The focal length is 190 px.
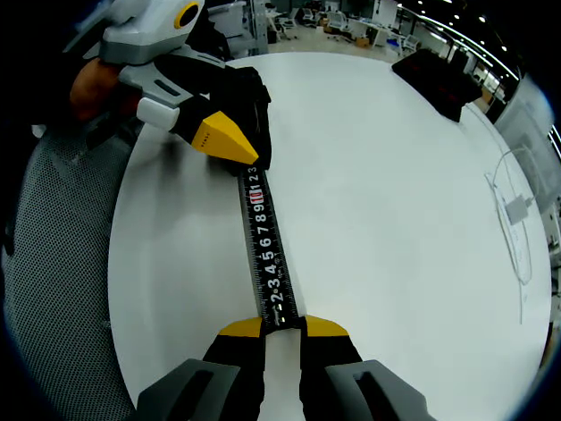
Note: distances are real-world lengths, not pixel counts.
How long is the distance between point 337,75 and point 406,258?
326 millimetres

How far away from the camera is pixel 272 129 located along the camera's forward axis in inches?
8.07

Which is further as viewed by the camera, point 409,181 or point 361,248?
point 409,181

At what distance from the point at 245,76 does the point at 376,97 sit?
232mm

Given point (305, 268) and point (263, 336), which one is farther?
point (305, 268)

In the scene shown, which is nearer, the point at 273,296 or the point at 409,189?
the point at 273,296

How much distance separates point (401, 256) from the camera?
0.14m

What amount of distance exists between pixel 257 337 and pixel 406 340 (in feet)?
0.43

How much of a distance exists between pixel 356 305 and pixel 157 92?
0.736 ft

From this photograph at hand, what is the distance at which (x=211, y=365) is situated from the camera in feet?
0.16

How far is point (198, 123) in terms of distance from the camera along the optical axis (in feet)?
0.38

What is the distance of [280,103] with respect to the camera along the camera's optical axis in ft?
0.75

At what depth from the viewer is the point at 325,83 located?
0.847 feet

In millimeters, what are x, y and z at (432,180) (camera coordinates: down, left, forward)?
(-41, -184, 174)

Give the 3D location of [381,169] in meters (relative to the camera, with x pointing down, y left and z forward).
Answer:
(-0.045, -0.107, 0.178)

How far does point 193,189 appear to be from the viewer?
173mm

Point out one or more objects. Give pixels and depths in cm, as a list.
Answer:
- blade [263,236]: 12.6 cm

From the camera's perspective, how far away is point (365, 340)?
0.11m
